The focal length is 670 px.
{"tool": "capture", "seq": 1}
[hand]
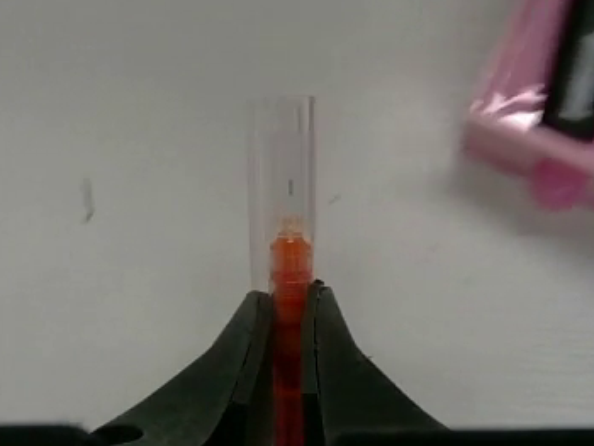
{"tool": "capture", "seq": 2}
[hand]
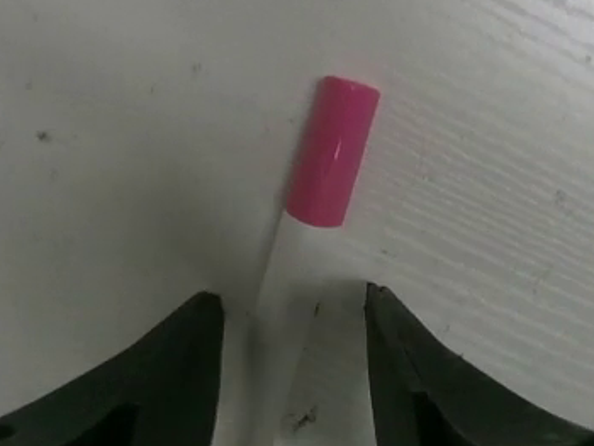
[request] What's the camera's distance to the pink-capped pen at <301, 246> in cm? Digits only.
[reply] 15
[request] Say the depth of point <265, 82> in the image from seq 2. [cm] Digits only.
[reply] 14
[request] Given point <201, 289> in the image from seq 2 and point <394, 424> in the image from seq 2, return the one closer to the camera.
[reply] point <394, 424> in the image from seq 2
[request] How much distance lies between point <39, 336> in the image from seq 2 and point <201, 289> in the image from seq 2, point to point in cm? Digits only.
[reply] 4
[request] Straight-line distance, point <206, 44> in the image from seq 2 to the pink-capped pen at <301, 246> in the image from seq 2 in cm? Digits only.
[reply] 5
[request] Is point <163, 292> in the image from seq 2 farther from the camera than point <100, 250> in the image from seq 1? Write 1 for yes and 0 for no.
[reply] 0
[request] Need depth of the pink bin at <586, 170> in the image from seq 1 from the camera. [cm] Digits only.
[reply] 20
